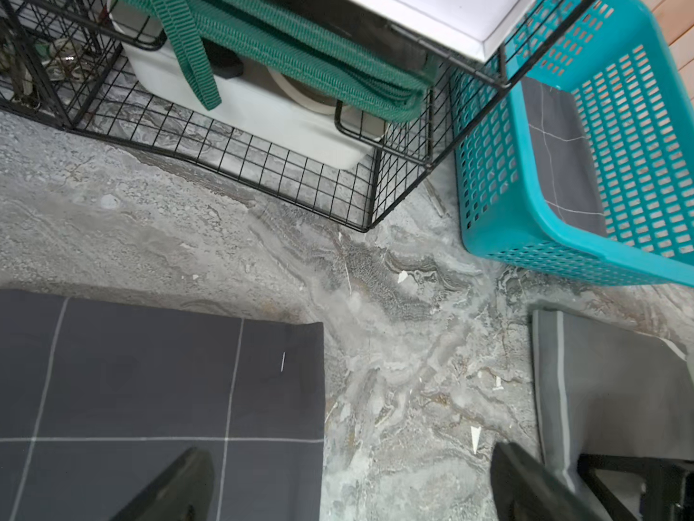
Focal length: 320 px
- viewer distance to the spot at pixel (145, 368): 17.9 cm
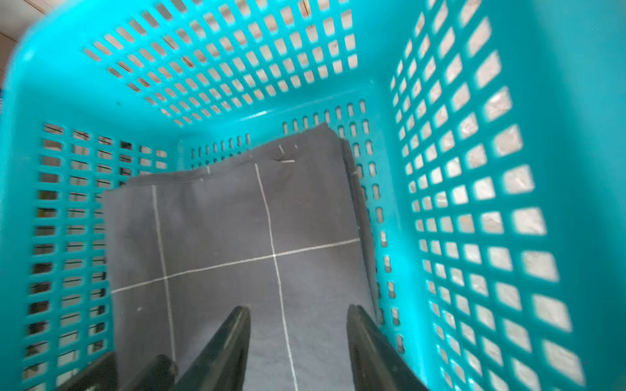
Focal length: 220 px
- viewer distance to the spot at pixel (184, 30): 13.5 cm
